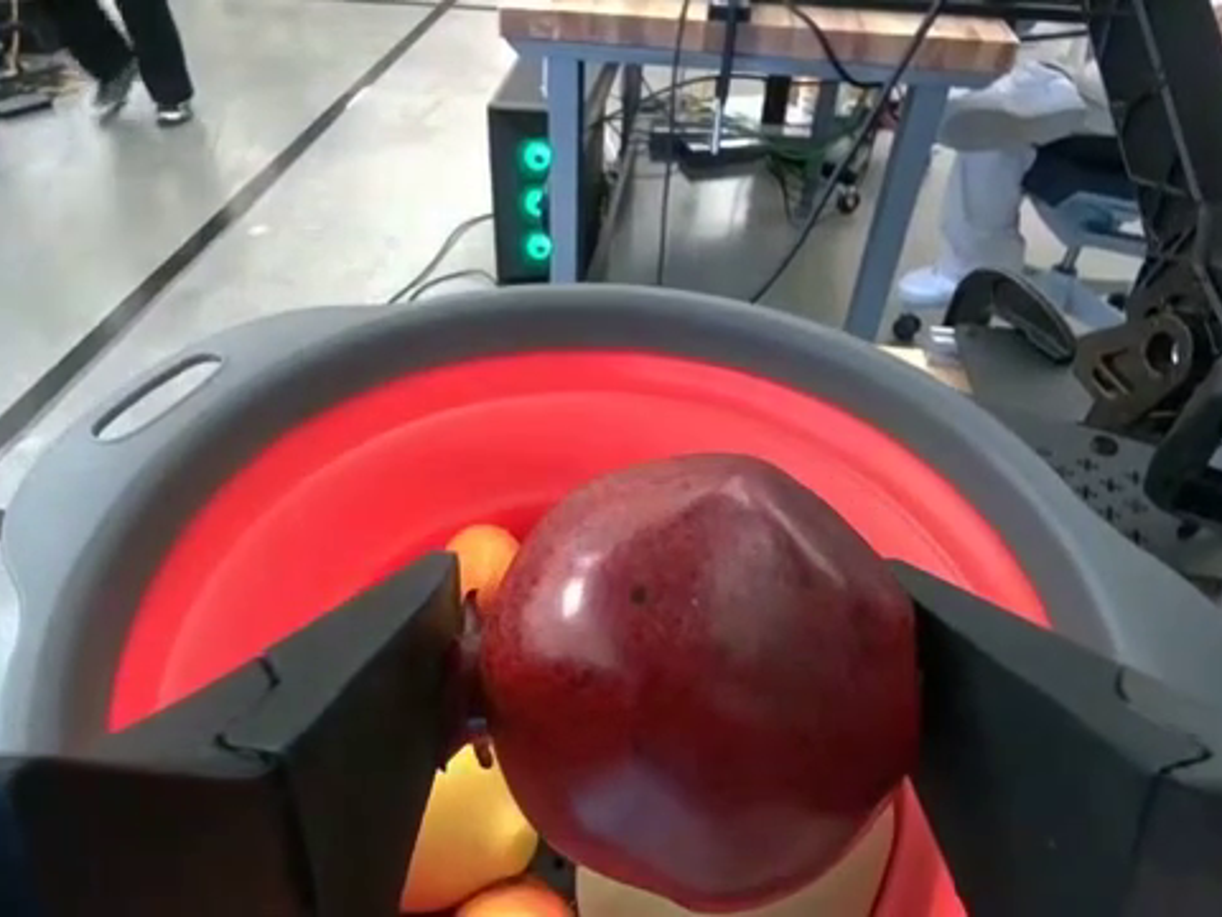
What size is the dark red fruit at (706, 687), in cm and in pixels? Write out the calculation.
Actual size ≈ 4.2 cm
Edge pixels: (524, 545), (870, 814)
Size in the image = √((870 - 524)² + (814 - 545)²) = 438 px
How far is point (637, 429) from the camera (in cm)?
21.5
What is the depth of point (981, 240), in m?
1.637
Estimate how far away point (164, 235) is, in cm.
236.0
